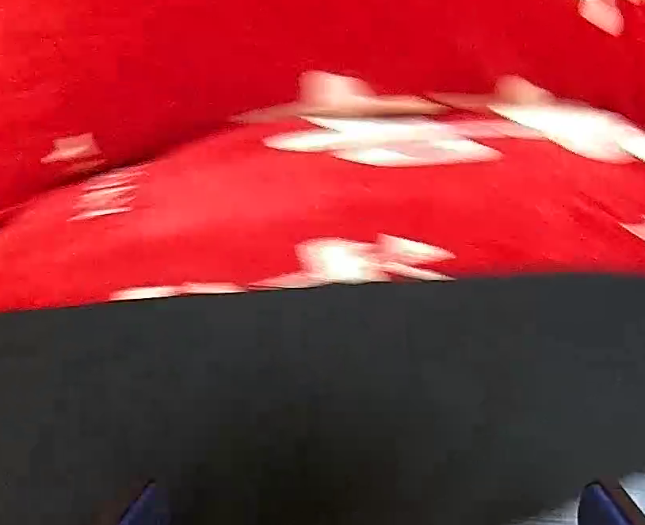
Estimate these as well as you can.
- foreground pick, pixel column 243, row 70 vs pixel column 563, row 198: pixel column 563, row 198
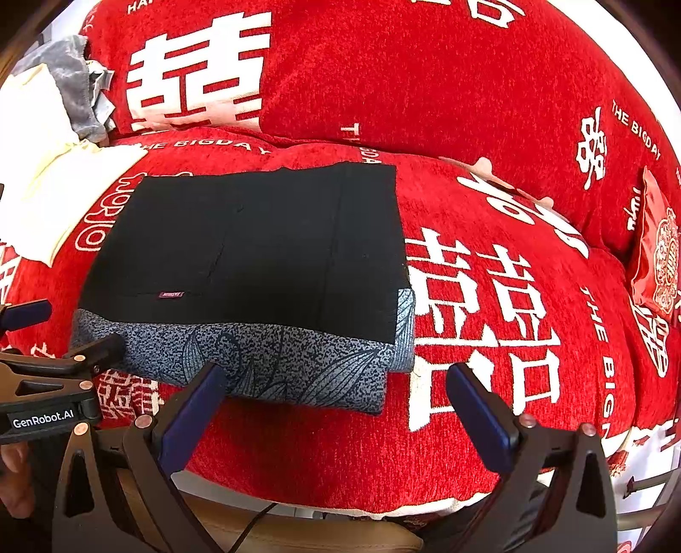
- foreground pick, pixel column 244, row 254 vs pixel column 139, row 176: pixel column 244, row 254
